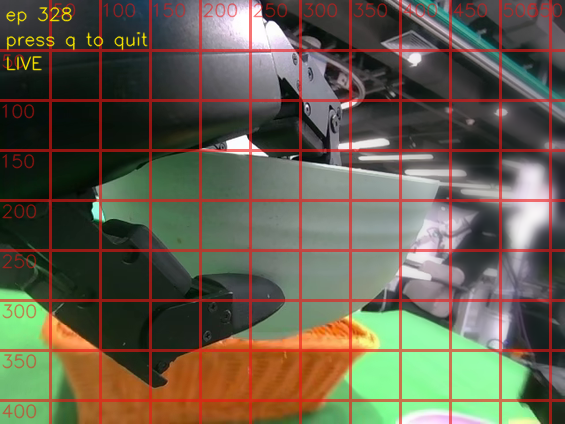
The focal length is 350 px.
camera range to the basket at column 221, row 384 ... 0.29 meters.
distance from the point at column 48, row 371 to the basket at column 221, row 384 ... 0.17 meters.
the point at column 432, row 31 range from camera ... 3.33 meters.
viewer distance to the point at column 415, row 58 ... 4.06 meters.
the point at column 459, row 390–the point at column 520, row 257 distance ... 2.29 meters.
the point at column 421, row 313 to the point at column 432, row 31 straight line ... 2.82 meters.
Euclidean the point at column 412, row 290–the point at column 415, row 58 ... 3.21 meters.
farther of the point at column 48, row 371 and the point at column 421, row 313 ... The point at column 421, row 313.
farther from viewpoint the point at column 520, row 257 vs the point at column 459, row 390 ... The point at column 520, row 257.
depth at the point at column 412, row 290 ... 1.95 meters.
